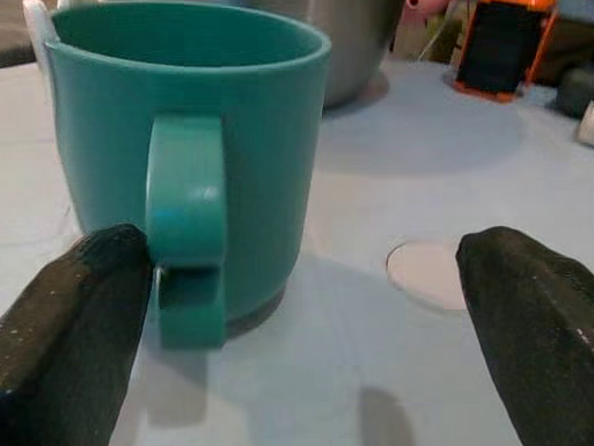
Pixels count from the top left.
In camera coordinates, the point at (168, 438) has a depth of 13.3 cm.
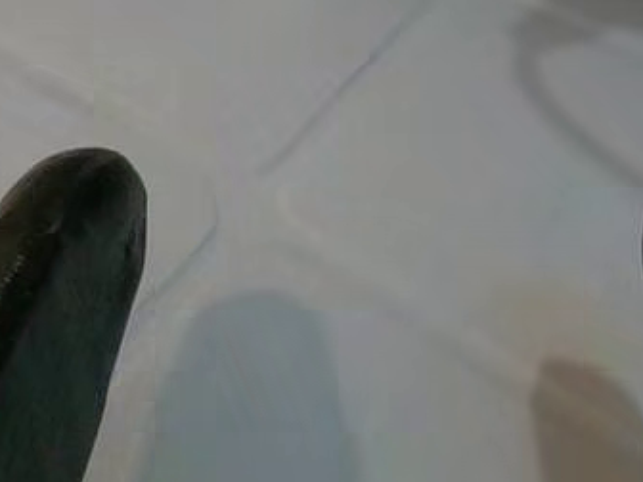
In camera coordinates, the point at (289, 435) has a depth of 11.9 cm.
